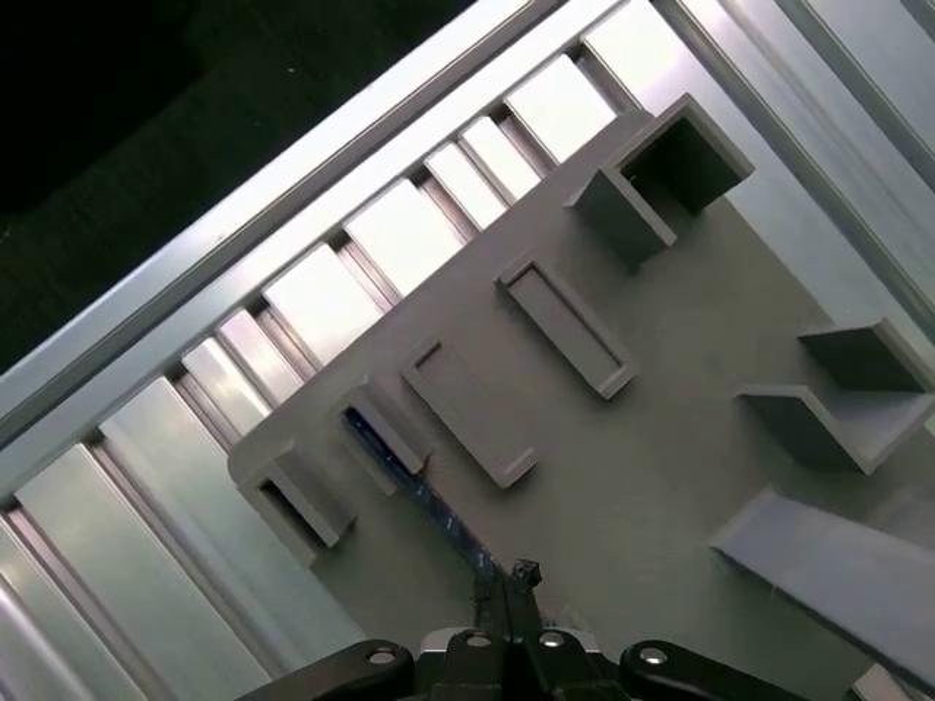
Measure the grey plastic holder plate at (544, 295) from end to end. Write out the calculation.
Physical size ≈ 5.7 cm
Edges: (516, 264), (623, 386)
Size in pixels = √((623 − 516)² + (386 − 264)²) = 162 px
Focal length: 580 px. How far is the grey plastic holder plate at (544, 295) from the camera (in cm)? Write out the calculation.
Depth = focal length × physical size / size in pixels = 580 × 5.7 / 162 = 20.4 cm
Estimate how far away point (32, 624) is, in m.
0.213
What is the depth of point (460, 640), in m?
0.113
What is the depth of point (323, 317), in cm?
21.9
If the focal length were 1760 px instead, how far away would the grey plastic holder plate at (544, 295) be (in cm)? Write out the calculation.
Depth = focal length × physical size / size in pixels = 1760 × 5.7 / 162 = 61.9 cm
